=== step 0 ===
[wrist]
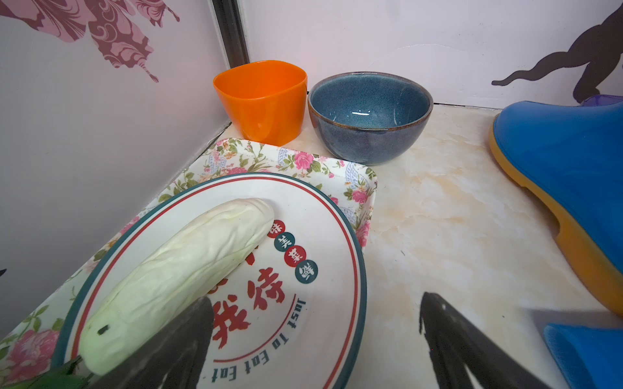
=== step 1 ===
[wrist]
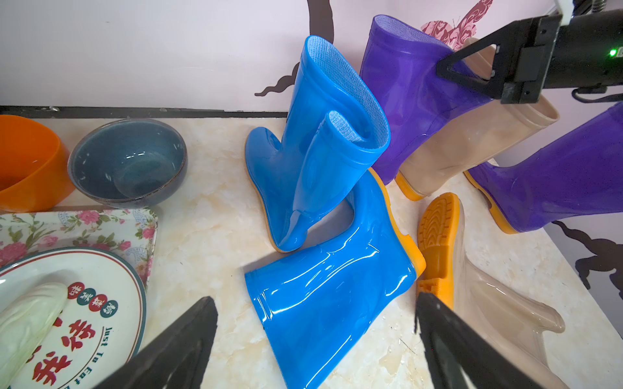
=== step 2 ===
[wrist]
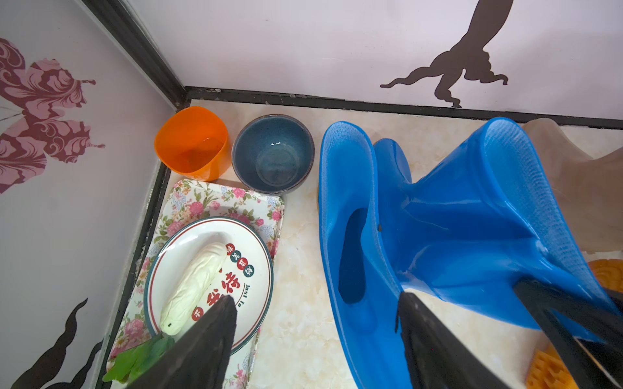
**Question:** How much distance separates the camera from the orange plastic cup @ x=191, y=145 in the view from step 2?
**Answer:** 41.1cm

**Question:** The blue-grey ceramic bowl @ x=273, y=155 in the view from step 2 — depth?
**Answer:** 41.6cm

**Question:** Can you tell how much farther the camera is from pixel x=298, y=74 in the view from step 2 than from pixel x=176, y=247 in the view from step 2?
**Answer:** 9.3cm

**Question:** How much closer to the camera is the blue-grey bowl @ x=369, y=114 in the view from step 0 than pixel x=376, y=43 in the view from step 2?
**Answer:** 8.4cm

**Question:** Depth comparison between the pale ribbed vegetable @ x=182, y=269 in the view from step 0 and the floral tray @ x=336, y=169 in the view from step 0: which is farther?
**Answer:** the floral tray

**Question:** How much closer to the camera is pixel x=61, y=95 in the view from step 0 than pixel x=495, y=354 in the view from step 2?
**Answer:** 13.9cm

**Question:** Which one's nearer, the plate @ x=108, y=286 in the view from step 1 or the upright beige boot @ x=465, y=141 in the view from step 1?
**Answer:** the plate

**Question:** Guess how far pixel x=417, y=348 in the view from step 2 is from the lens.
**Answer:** 8.0cm

